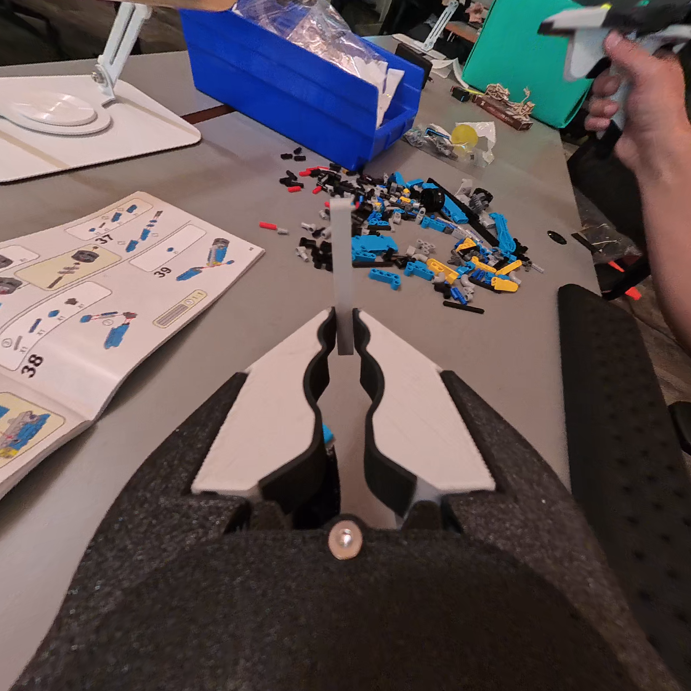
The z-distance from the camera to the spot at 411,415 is 80 millimeters.
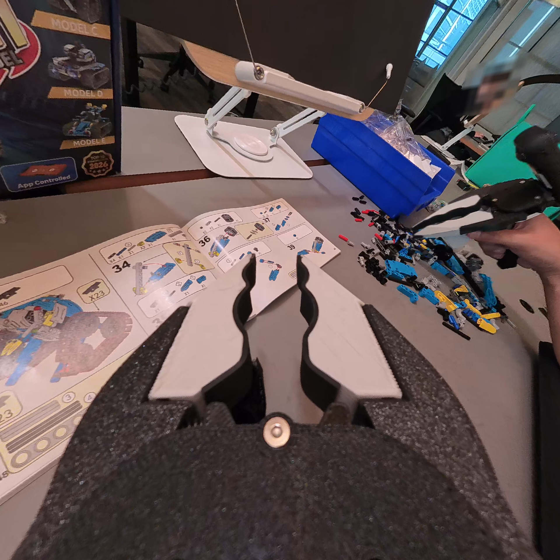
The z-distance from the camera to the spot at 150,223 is 247 millimeters.
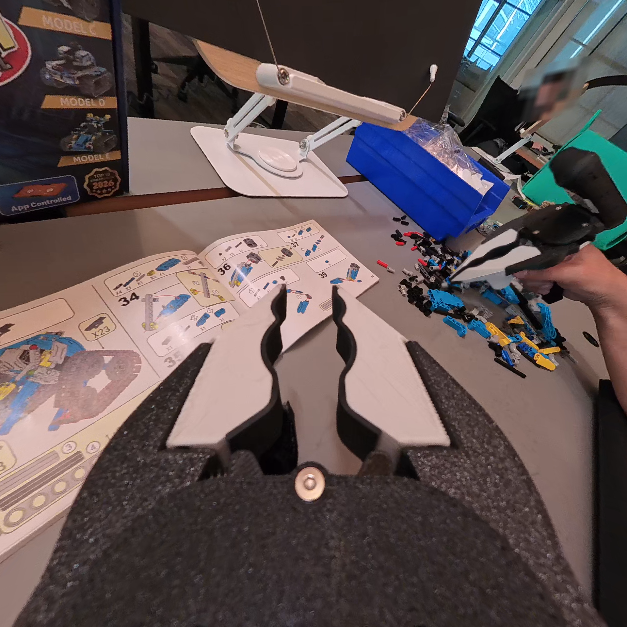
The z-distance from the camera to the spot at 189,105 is 1848 millimeters.
